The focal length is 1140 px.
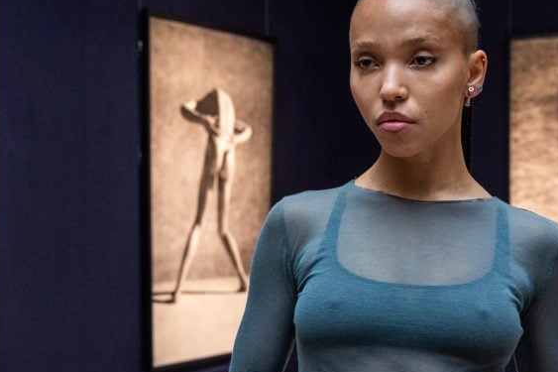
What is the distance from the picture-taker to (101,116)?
5.29m

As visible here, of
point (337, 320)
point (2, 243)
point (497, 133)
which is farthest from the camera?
point (497, 133)

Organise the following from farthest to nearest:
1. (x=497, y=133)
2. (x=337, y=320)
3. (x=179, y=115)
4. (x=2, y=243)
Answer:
(x=497, y=133) > (x=179, y=115) > (x=2, y=243) > (x=337, y=320)

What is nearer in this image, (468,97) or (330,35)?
(468,97)

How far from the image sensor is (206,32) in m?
5.99

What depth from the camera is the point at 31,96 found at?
4885mm

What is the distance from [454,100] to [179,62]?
4285mm

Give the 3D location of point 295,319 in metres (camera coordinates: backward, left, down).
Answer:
(-1.58, -0.02, 0.19)

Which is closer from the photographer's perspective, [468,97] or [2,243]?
[468,97]

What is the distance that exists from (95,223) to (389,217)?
148 inches

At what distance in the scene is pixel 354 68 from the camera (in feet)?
5.25

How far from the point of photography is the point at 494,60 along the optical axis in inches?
288

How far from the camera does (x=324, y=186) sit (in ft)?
24.6

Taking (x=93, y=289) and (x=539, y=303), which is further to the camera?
(x=93, y=289)

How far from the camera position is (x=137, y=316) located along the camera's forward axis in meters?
5.52

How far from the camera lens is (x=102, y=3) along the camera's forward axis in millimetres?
5326

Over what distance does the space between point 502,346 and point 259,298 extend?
35 centimetres

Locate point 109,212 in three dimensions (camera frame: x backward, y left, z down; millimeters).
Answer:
(-5337, 797, 125)

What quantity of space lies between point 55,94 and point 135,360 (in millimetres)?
1374

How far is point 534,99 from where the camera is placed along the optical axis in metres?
7.13

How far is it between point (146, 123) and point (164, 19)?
54 cm

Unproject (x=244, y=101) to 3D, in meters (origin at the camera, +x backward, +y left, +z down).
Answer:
(-6.34, 0.19, -0.47)

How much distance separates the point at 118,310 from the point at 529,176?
296cm
